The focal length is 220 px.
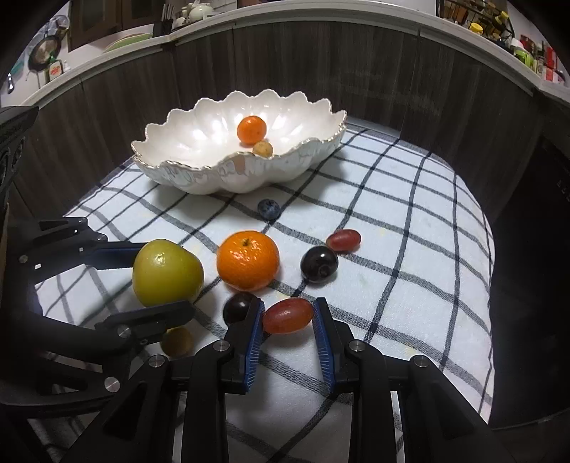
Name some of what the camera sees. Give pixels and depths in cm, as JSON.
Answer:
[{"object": "red grape", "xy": [287, 315], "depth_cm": 11.0}, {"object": "scalloped white bowl", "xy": [200, 178], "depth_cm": 17.6}, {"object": "checked cloth", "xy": [410, 249], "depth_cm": 18.0}]

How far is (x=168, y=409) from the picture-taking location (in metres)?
0.050

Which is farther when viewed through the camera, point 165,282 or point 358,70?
point 358,70

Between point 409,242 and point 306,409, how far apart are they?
166 mm

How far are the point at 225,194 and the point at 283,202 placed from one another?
0.067m

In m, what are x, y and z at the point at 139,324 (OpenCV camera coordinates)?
(-0.075, 0.040, 0.087)

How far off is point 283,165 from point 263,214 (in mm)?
50

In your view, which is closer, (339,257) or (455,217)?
(339,257)

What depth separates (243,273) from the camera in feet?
0.460

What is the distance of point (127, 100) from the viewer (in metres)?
0.557

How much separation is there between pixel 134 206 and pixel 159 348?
0.192m

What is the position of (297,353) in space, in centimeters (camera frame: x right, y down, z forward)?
(0.6, 6.9, 12.8)

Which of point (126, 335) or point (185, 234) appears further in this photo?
point (185, 234)

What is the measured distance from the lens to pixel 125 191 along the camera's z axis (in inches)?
9.86

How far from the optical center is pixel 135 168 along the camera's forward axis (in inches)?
11.36

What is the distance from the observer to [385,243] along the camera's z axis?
18.6 cm

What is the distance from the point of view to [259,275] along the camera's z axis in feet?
0.469

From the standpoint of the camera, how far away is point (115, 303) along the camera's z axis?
0.144 m
